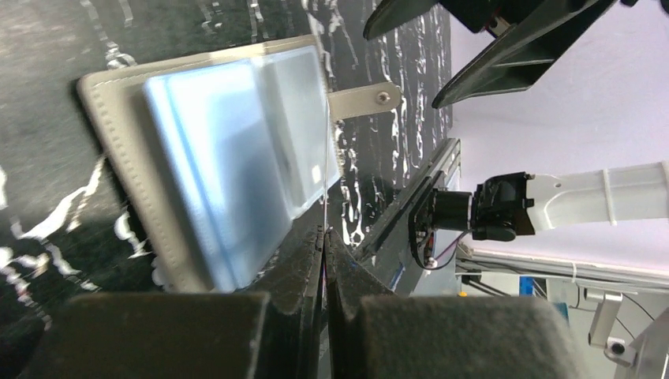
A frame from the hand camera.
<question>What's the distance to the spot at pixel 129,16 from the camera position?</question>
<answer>126 millimeters</answer>
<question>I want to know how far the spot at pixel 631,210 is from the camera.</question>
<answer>385 millimeters</answer>
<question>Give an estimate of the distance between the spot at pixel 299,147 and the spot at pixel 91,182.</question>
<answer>115 millimeters</answer>
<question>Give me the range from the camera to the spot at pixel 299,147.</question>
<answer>209 millimeters</answer>
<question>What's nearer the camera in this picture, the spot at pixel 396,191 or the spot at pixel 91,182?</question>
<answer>the spot at pixel 91,182</answer>
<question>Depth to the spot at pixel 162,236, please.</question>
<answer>138 millimeters</answer>
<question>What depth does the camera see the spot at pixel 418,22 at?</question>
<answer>461 millimeters</answer>
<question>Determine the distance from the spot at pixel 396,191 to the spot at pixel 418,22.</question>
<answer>239 millimeters</answer>
